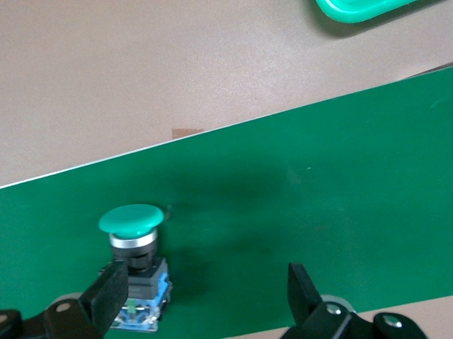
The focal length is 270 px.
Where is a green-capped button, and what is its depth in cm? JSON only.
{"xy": [129, 222], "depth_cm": 16.8}
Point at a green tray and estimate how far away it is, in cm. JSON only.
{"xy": [343, 10], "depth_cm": 20.4}
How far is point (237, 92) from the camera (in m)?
0.243
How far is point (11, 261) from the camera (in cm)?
19.8
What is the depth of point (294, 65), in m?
0.236
